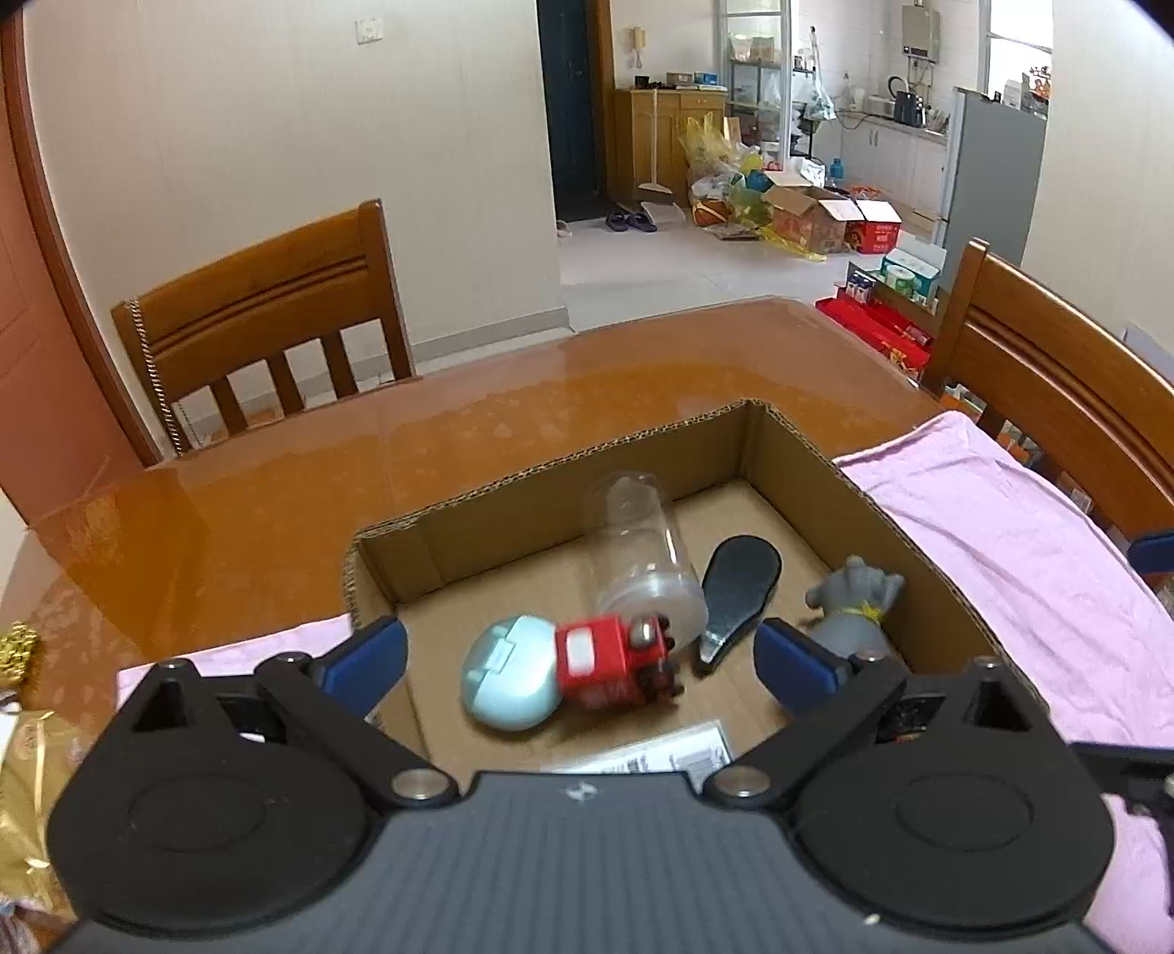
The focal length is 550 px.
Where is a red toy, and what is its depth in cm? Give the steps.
Position in the image: (609, 664)
Edges: (556, 667), (667, 655)
Size in pixels = sqrt((667 - 556)^2 + (667 - 655)^2) = 112 px
Physical size: about 4.6 cm
Distance from the camera = focal length * physical size / size in pixels = 550 * 4.6 / 112 = 22.6 cm
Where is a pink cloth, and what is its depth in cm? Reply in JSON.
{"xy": [1045, 577], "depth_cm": 28.1}
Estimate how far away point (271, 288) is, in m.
0.584
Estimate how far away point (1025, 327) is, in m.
0.403
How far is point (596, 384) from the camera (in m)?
0.474
